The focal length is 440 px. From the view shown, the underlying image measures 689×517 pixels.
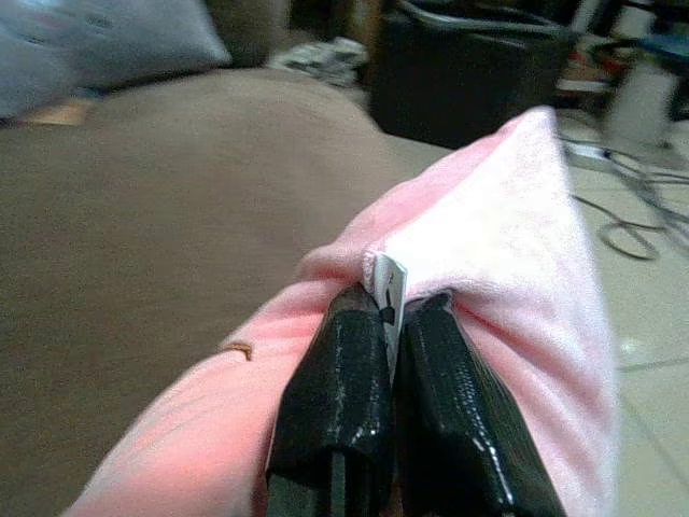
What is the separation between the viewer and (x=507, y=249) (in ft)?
0.421

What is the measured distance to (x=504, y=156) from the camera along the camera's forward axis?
0.192 m

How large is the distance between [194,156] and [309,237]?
11.5cm

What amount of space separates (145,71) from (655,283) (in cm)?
107.4

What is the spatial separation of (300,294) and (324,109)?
1.398 ft

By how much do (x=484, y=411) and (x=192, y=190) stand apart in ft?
0.949

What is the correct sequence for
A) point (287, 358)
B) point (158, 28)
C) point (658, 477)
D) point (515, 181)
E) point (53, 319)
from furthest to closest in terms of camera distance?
1. point (658, 477)
2. point (158, 28)
3. point (53, 319)
4. point (515, 181)
5. point (287, 358)

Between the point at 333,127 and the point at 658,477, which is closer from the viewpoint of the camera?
the point at 333,127

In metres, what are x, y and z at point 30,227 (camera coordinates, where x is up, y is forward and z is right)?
(0.017, 0.256, -0.185)

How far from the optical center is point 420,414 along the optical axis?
2.48 inches

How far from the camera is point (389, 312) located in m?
0.081

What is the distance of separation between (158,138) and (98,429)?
0.790 feet

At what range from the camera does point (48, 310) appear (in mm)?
221

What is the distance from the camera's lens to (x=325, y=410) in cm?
6.0

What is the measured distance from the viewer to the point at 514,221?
149mm

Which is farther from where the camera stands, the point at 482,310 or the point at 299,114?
the point at 299,114

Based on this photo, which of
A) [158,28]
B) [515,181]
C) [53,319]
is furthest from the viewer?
[158,28]

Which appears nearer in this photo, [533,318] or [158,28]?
[533,318]

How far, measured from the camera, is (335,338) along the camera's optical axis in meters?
0.071

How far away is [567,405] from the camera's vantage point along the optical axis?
0.113 meters

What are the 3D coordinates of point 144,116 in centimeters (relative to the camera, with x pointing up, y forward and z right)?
(12.3, 38.4, -17.8)

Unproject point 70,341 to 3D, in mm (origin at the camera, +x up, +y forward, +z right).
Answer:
(-41, 213, -135)

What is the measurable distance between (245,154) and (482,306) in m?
0.300
